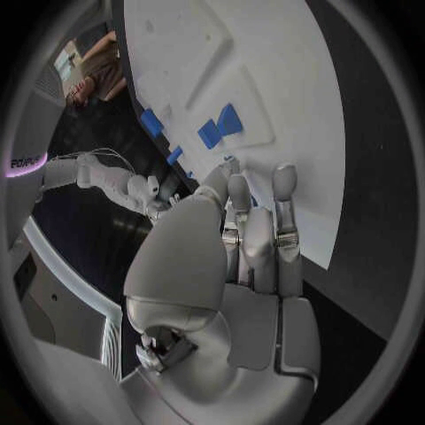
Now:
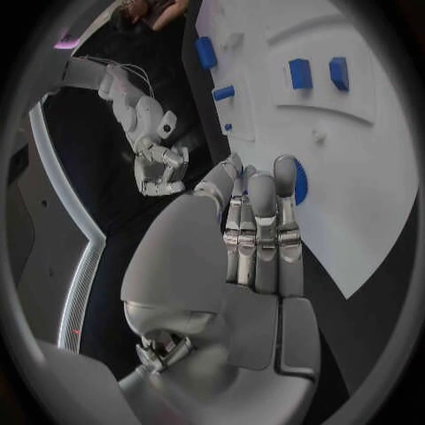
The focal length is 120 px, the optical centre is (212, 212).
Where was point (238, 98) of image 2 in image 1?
[186, 153]
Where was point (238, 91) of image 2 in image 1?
[184, 149]
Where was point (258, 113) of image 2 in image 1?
[204, 160]
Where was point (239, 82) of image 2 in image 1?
[182, 142]
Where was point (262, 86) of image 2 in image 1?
[196, 141]
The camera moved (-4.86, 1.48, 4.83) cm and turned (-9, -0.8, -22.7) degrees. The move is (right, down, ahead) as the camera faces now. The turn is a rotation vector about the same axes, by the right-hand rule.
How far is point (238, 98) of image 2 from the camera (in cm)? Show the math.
In image 1: (186, 153)
Lens distortion: too large to triangulate
Depth ≈ 17.8 cm
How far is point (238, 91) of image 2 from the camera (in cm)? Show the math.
In image 1: (184, 149)
Lens distortion: too large to triangulate
Depth ≈ 16.8 cm
